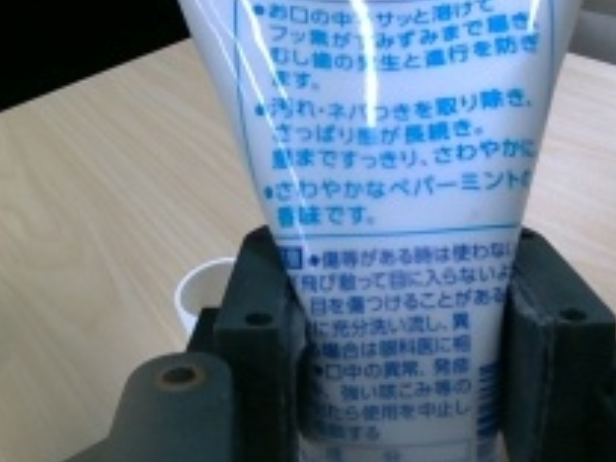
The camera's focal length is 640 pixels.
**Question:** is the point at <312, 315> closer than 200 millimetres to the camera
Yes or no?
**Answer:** Yes

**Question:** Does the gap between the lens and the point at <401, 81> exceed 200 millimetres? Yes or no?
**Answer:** No

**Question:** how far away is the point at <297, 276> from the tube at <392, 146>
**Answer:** roughly 21 millimetres

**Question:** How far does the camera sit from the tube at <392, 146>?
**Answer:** Around 81 millimetres.

